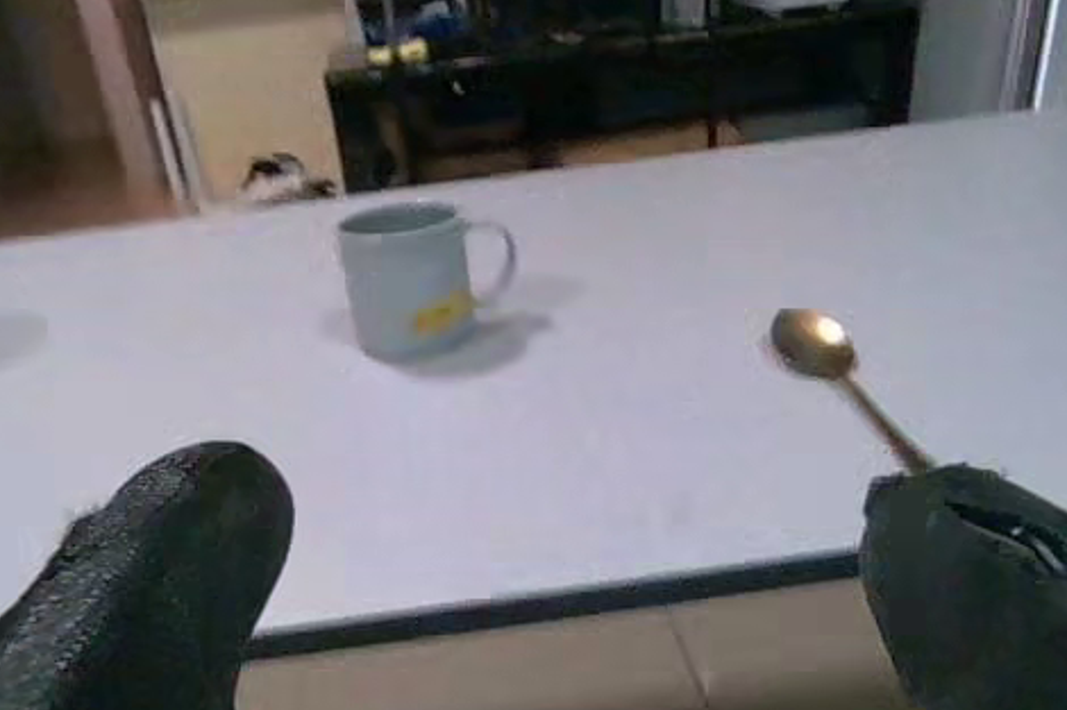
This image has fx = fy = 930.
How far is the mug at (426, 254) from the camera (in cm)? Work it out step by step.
Physical span ≈ 9.6 cm
Edges: (419, 202), (441, 350)
Span in the image = √((441 − 419)² + (350 − 202)²) = 150 px
Distance from the camera = focal length × physical span / span in the image = 930 × 9.6 / 150 = 59.5 cm
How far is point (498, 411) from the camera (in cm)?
50.6
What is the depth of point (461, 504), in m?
0.432
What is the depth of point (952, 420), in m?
0.451
